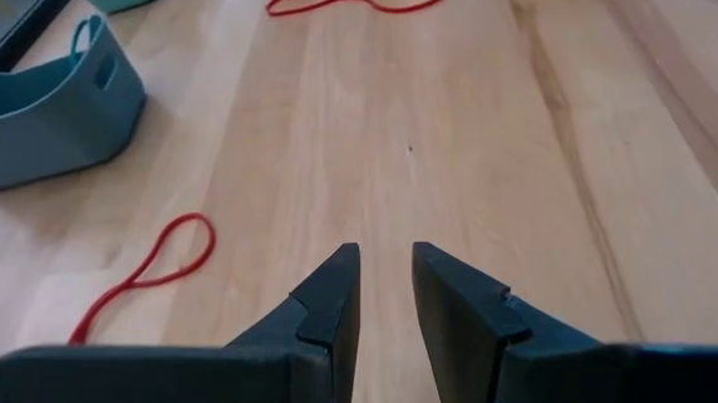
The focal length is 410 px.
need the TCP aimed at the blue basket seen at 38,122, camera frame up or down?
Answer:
Up.
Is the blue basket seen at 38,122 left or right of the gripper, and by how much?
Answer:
192 mm left.
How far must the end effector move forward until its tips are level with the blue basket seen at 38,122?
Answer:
~140 mm.
